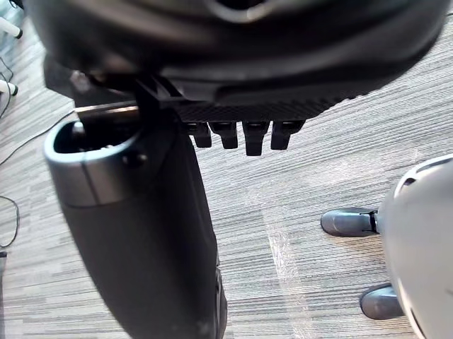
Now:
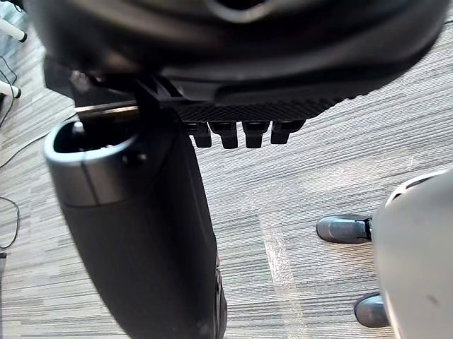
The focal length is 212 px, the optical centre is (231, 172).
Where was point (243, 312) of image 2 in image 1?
[247, 306]
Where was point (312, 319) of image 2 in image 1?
[317, 312]
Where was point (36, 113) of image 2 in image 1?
[34, 110]
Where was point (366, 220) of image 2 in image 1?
[371, 213]
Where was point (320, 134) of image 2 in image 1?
[323, 128]
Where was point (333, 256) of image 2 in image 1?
[338, 250]
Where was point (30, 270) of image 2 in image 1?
[32, 268]
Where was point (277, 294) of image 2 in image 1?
[281, 289]
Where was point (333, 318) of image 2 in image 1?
[338, 311]
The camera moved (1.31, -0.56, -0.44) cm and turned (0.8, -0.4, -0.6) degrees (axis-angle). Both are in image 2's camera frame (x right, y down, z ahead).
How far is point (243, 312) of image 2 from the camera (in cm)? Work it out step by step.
Match in image 1: (247, 306)
Lens distortion: small
Without the rotation = (247, 306) rotated by (-0.8, 0.4, 0.6) degrees = (247, 310)
Shift in x = 247 - 243 = 4 px, too small to triangulate
Depth ~ 56.9 cm
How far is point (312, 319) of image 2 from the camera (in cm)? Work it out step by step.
Match in image 1: (317, 312)
Lens distortion: small
Without the rotation = (317, 312) rotated by (-0.8, 0.4, 0.6) degrees = (318, 318)
Shift in x = 318 - 312 = 6 px, too small to triangulate
Depth ~ 51.3 cm
